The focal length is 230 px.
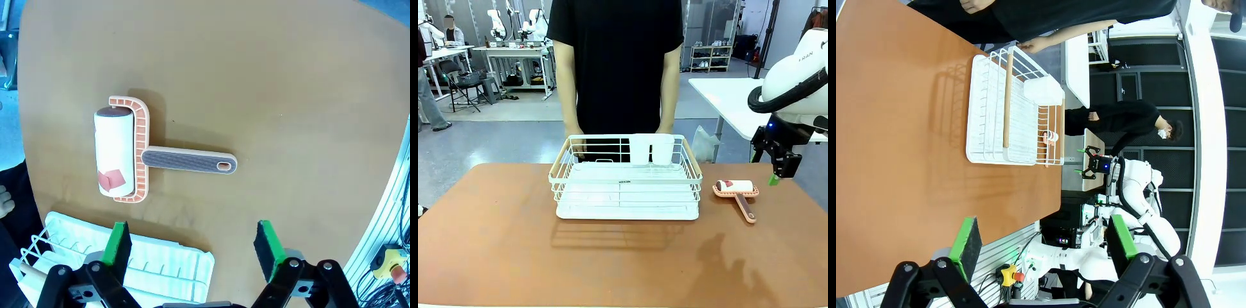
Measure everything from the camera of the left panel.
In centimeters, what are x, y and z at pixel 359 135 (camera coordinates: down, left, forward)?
(-2.9, -19.2, 24.6)

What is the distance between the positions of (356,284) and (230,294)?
1.258ft

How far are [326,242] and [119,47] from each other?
408 millimetres

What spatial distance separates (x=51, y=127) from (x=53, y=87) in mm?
64

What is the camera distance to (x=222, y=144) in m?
0.282

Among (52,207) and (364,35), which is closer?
(364,35)

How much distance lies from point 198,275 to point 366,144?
0.324 m

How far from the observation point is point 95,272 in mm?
86

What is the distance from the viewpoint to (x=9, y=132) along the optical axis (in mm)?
1124

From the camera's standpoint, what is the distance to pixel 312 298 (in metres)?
0.093

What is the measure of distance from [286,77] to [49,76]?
326 mm

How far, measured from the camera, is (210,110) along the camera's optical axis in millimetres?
267

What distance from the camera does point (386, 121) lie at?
0.231 metres

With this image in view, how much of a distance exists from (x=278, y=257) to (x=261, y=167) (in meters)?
0.189

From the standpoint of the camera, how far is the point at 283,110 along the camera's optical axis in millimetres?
252

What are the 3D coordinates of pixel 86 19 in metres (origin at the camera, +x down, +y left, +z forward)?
(-0.184, 0.157, 0.238)

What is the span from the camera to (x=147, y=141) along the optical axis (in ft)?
0.871

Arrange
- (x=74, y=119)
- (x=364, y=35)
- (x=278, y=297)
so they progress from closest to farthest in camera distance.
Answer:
(x=278, y=297) < (x=364, y=35) < (x=74, y=119)

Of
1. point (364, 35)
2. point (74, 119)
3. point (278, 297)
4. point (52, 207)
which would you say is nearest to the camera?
point (278, 297)

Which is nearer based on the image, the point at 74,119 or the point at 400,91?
the point at 400,91

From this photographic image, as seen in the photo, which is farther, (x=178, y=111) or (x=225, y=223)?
(x=225, y=223)

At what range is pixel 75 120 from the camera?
0.298 metres

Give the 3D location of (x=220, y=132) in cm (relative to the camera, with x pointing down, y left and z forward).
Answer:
(-3.1, -1.7, 27.6)
